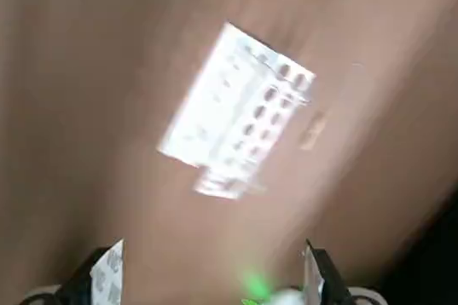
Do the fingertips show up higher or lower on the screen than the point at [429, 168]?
lower
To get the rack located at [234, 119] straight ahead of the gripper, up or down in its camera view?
up
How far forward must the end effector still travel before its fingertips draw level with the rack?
434 millimeters
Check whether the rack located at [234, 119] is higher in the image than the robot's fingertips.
yes
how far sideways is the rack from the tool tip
right 6 millimeters
